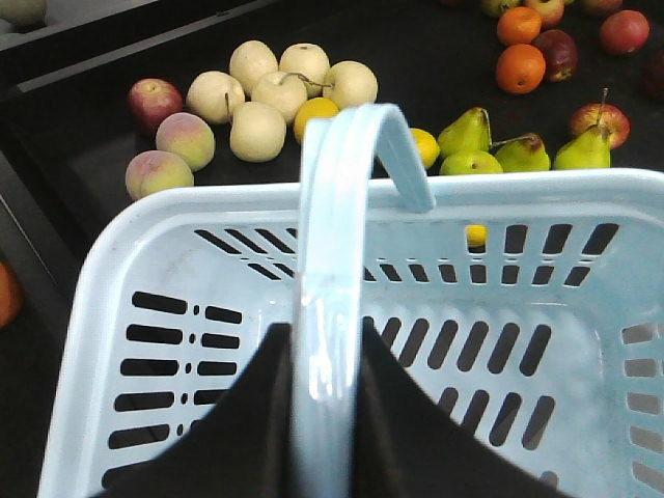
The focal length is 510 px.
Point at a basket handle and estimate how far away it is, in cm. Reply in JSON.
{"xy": [342, 144], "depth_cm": 11.6}
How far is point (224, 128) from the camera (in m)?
0.746
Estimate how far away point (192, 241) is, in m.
0.278
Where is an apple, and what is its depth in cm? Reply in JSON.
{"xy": [156, 99], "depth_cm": 69.7}
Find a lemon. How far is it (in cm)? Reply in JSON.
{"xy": [319, 106], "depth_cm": 71.5}
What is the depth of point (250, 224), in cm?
25.0
